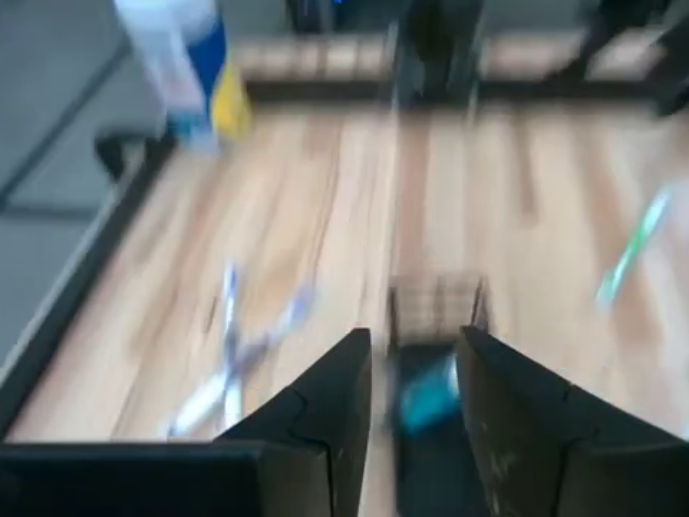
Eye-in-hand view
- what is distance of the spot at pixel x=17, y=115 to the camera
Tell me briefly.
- About 246.5 cm from the camera.
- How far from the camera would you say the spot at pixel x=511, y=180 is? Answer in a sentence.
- I'd estimate 55.4 cm.
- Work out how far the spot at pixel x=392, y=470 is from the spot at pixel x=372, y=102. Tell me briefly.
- About 50.0 cm apart.
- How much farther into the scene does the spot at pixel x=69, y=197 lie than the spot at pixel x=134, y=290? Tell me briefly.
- 148.3 cm behind.
